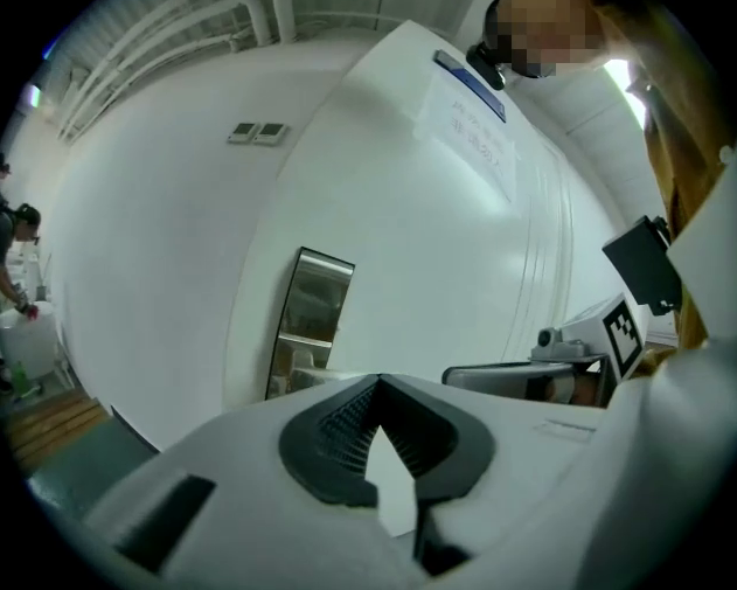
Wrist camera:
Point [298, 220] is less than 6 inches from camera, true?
nope
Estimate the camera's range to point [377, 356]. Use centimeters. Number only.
24.7
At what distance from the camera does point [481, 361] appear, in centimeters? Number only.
34.8
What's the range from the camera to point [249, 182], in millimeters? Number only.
163
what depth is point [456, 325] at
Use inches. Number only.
11.7
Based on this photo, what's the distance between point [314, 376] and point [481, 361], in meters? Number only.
0.367
